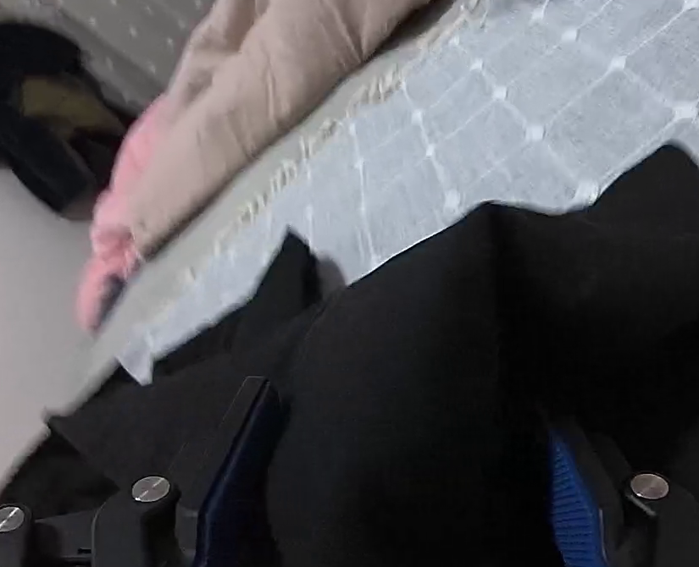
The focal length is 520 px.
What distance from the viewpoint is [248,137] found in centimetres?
76.3

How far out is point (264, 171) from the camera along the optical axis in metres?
0.707

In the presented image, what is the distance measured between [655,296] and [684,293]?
0.043 ft

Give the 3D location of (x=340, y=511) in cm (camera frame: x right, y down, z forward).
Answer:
(-0.3, 4.4, 9.4)

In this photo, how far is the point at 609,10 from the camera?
306mm

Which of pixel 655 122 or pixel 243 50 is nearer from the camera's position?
pixel 655 122

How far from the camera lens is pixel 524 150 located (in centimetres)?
30.9

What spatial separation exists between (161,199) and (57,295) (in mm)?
1298

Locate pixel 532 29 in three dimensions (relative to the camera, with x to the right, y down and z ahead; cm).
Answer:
(14.7, -20.9, 37.3)

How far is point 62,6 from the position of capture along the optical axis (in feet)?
6.161

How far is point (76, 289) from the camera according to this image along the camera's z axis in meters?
1.969

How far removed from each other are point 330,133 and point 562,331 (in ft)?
1.668

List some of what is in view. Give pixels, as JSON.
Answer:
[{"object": "black garment", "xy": [526, 334]}]

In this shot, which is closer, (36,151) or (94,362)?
(94,362)

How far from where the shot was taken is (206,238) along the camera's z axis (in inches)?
29.64

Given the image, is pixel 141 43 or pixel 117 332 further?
pixel 141 43

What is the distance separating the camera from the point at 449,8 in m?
0.533

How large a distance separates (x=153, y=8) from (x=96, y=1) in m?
0.288
